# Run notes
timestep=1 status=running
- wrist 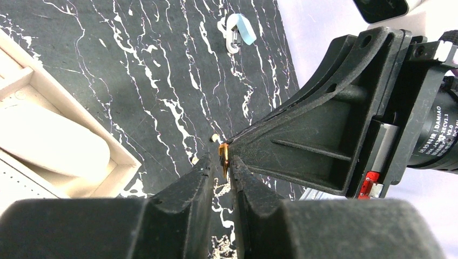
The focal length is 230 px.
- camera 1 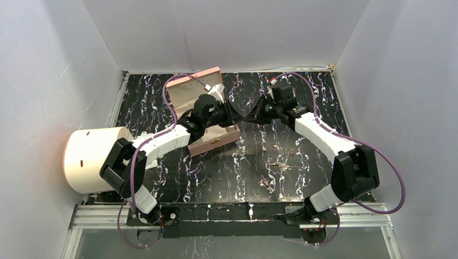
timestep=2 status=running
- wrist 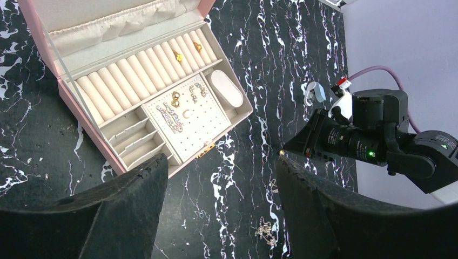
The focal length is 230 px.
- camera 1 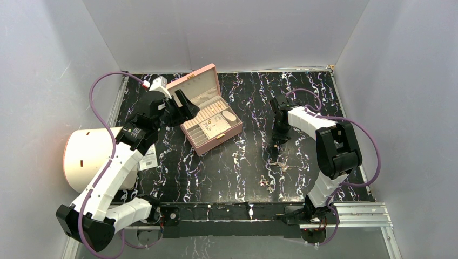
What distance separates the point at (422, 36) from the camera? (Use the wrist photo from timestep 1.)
~12.7 cm
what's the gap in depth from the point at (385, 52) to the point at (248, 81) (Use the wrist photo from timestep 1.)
~33.3 cm
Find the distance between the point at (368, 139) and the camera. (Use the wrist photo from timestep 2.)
~37.5 cm
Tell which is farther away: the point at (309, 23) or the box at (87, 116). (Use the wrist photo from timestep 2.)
the point at (309, 23)
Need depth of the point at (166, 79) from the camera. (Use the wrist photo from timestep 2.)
~33.9 cm
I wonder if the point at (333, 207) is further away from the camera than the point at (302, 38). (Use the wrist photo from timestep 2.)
no
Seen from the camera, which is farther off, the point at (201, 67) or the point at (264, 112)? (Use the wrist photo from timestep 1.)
the point at (264, 112)
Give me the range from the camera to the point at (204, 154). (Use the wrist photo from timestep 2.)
~43.9 cm
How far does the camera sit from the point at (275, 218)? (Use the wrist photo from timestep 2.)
~52.9 cm
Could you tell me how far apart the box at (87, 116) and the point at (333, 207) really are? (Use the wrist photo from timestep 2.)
~27.3 cm
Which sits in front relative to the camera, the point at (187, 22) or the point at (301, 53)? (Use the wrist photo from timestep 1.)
the point at (187, 22)
